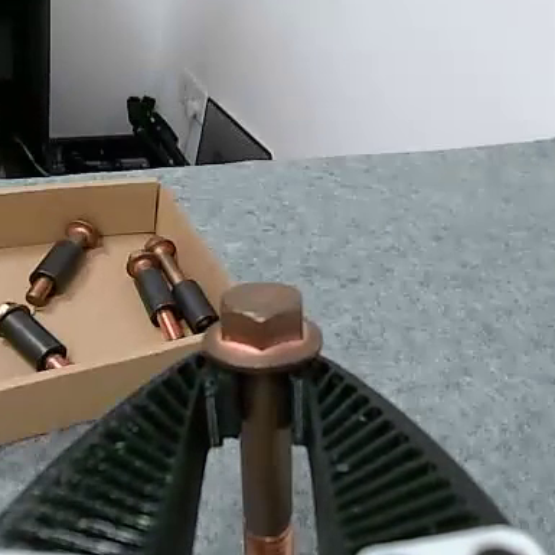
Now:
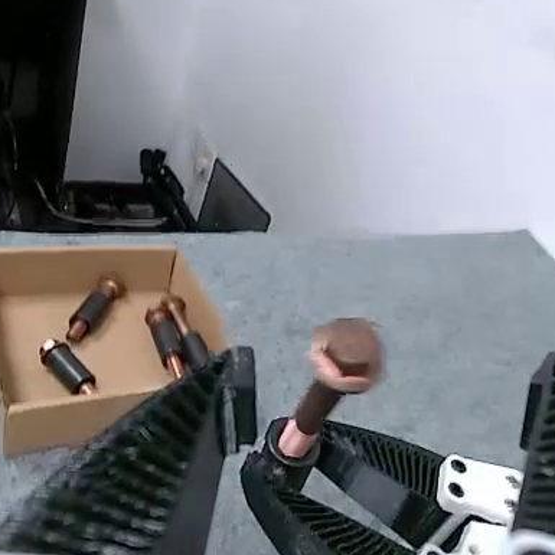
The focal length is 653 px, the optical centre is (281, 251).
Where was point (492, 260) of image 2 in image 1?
[533, 169]
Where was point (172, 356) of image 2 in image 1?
[163, 312]
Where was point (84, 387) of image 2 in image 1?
[51, 359]
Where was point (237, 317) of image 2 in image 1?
[241, 261]
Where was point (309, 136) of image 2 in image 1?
[306, 59]
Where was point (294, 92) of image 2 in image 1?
[286, 12]
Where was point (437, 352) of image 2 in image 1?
[484, 279]
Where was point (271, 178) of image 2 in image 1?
[269, 112]
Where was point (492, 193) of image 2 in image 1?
[523, 95]
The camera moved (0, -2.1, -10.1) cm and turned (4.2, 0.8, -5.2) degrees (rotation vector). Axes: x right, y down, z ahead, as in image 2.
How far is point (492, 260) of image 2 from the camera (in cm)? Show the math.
Same point in image 1: (533, 169)
Lens distortion: small
Corrected for the turn = (533, 169) rotated by (-4.2, -0.8, 5.2) degrees = (525, 240)
Parallax in x = 525 − 492 = 33 px
Pixels from centre = 525 − 281 = 244 px
Depth = (focal length × move right − pixels from centre × move ahead) / parallax = (653 × 0 − 244 × (-10.1)) / 33 = (0 − (-2464.4)) / 33 = 2464.4 / 33 = 74.7 cm
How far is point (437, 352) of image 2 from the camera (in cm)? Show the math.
Same point in image 1: (484, 279)
Lens distortion: small
Corrected for the turn = (484, 279) rotated by (-4.2, -0.8, 5.2) degrees = (470, 345)
Parallax in x = 470 − 437 = 33 px
Pixels from centre = 470 − 281 = 189 px
Depth = (focal length × move right − pixels from centre × move ahead) / parallax = (653 × 0 − 189 × (-10.1)) / 33 = (0 − (-1908.9)) / 33 = 1908.9 / 33 = 57.8 cm
